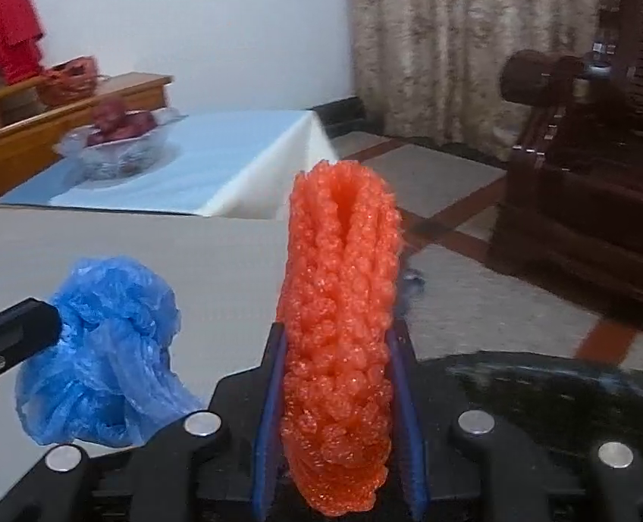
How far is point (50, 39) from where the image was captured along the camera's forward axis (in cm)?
151.1

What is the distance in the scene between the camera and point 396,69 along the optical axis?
229.7cm

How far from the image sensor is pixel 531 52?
1049mm

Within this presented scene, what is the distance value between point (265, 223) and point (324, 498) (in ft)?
1.70

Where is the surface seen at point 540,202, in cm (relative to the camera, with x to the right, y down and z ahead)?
(57.1, -14.4, 111.7)

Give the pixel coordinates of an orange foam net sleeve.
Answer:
(341, 329)

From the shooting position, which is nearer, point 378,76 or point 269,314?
point 269,314

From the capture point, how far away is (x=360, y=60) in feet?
8.29

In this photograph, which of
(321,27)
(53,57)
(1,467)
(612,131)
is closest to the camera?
(1,467)

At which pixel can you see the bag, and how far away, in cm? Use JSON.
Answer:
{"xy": [102, 351], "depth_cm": 16.1}

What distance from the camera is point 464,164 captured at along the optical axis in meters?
2.08

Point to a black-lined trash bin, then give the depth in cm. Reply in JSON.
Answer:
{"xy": [641, 427], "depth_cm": 25.5}

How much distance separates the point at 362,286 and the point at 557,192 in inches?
43.87

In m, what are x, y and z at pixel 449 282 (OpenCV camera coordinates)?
(0.365, 0.067, 1.305)

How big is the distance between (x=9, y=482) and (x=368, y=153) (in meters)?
2.20

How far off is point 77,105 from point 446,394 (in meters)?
1.62

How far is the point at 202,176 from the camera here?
0.80 m

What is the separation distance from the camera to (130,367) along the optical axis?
157 mm

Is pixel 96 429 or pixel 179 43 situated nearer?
pixel 96 429

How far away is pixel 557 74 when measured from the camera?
1006mm
